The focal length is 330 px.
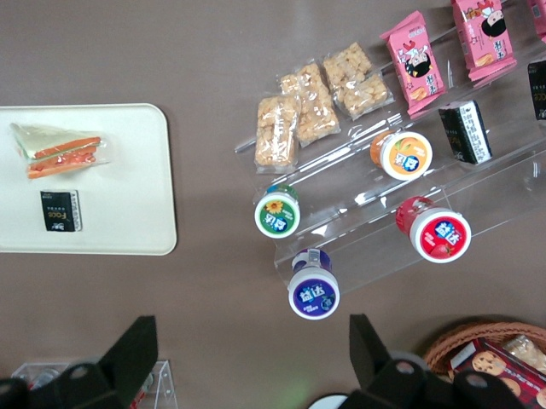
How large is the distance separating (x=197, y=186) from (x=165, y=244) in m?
0.127

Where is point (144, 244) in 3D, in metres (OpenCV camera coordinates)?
(-0.243, 0.074, 0.604)

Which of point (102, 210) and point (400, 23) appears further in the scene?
point (102, 210)

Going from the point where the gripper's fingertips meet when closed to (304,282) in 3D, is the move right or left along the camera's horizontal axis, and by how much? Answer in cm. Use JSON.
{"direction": "right", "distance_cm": 3.8}

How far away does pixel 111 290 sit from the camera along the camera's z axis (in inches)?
24.97

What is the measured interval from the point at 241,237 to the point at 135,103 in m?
0.288

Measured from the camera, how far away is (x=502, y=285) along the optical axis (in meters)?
0.569

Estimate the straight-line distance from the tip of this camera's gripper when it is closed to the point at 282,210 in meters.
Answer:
0.245

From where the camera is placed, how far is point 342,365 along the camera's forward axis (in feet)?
2.067

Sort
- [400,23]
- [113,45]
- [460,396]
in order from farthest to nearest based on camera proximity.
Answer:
[113,45], [400,23], [460,396]

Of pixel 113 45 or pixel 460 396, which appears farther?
pixel 113 45

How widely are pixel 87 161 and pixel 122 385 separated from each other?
1.763 ft

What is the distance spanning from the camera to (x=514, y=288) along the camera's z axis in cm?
56.9

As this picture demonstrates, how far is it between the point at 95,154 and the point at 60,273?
252 millimetres

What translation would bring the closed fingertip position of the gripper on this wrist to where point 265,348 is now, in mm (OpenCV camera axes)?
(-12, 225, 481)

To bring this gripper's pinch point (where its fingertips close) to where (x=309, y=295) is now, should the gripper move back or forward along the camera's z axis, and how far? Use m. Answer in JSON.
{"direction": "forward", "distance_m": 0.194}

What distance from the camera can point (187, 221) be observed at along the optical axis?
0.591 meters

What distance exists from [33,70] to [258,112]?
39.8 cm

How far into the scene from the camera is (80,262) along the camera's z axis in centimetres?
62.5

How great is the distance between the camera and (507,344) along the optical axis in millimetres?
558

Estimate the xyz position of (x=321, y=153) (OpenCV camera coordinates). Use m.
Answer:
(0.073, -0.085, 0.543)

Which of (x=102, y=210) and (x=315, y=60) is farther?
(x=102, y=210)

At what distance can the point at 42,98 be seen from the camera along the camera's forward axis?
56.0cm

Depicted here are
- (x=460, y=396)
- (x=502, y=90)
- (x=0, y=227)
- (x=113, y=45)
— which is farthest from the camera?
(x=0, y=227)

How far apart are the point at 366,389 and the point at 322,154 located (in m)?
0.482

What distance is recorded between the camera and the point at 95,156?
0.571 metres

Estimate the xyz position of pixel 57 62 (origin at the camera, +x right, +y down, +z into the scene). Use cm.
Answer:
(-36.7, -23.9, 54.5)
